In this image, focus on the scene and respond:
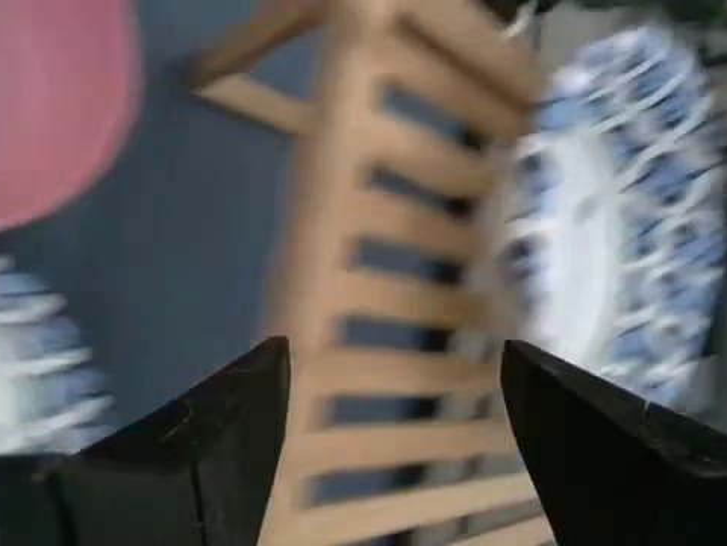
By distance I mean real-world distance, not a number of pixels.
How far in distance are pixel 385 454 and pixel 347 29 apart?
14.3 cm

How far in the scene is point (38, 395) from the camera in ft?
0.718

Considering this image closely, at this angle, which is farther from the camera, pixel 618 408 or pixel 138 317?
pixel 138 317

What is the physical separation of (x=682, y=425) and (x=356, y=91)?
0.414 ft

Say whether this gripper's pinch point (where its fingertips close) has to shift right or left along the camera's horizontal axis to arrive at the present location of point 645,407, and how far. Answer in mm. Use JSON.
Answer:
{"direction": "right", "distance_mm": 35}

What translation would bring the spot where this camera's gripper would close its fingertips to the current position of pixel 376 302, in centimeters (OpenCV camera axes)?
(-0.3, -0.9, 5.8)

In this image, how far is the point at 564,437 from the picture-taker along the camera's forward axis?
0.081 metres

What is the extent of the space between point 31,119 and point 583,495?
239 mm

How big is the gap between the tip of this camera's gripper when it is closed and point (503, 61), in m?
0.135

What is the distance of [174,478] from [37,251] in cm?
21.3

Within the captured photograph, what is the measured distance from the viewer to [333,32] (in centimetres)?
15.6

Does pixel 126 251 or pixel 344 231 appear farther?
pixel 126 251

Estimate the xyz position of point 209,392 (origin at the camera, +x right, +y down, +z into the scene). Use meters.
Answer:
(-0.024, 0.019, 0.076)

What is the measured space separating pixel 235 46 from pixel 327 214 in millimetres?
130

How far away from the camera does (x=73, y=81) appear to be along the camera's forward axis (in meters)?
0.203

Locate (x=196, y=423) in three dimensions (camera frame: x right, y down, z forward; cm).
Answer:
(-2.3, 2.1, 6.6)

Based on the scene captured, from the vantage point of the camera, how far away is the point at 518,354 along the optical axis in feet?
0.325

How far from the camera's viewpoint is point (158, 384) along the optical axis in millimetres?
256

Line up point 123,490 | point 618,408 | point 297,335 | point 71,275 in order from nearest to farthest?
point 123,490
point 618,408
point 297,335
point 71,275

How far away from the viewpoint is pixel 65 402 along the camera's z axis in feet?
0.742

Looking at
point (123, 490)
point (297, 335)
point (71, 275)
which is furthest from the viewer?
point (71, 275)

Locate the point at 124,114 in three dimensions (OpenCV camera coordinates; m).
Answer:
(-0.093, -0.061, 0.187)

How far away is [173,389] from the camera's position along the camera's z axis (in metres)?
0.262

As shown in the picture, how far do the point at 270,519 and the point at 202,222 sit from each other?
17.4 centimetres

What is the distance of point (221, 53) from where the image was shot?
243 millimetres

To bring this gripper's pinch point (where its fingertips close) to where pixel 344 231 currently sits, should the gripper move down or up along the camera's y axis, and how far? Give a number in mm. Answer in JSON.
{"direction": "up", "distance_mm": 32}

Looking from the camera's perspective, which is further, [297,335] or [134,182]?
[134,182]
